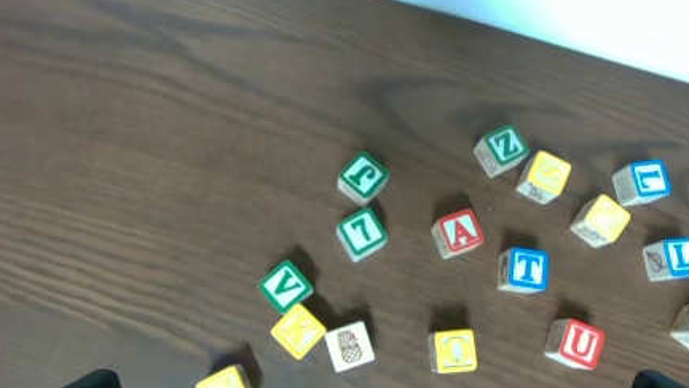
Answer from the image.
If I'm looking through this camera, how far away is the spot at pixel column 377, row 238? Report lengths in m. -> ~0.400 m
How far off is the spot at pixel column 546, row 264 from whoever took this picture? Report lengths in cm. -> ~39.8 cm
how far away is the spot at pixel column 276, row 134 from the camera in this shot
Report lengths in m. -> ~0.455 m
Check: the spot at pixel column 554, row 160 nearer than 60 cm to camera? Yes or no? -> yes
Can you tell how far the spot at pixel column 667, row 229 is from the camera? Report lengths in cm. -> ~44.1 cm
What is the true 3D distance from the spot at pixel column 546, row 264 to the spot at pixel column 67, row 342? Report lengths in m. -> ~0.376 m
